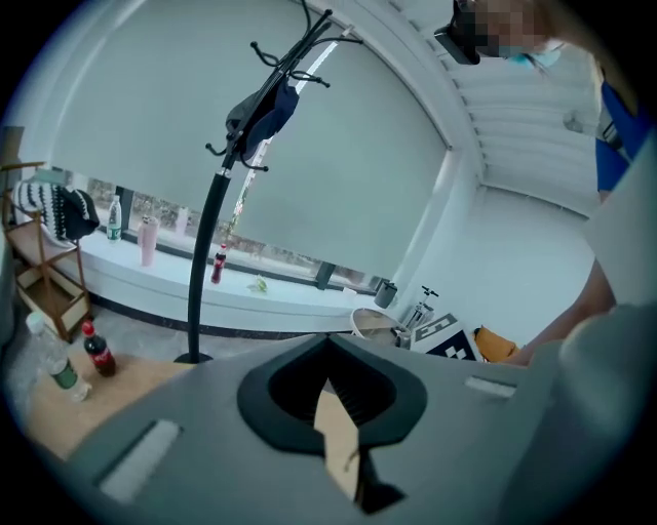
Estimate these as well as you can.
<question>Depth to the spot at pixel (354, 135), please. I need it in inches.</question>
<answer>Around 43.1 inches.</answer>
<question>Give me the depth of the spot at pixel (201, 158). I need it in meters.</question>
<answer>Maybe 0.702 meters.</answer>
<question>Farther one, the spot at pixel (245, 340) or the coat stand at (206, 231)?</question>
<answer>The spot at pixel (245, 340), by depth.</answer>
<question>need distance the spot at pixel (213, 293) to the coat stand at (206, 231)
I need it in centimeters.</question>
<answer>Straight line: 62.0 centimeters.</answer>
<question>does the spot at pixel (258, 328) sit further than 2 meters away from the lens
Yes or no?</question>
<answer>No.</answer>
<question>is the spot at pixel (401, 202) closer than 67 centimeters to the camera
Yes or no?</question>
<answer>No.</answer>
